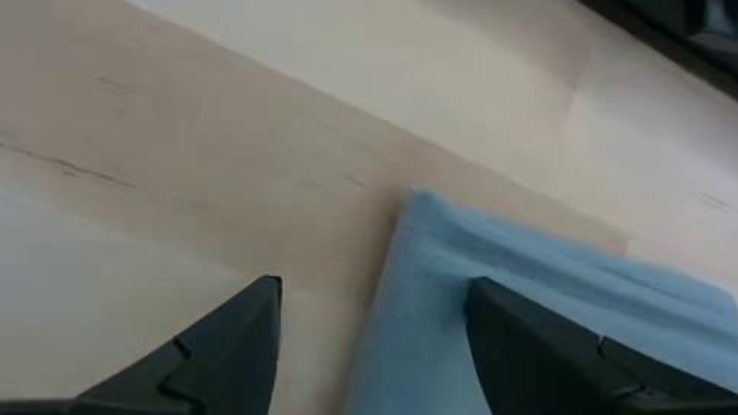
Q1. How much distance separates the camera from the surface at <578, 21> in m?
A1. 0.137 m

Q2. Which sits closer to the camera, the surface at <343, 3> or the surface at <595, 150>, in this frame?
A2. the surface at <343, 3>

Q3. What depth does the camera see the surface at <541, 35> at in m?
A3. 0.133 m

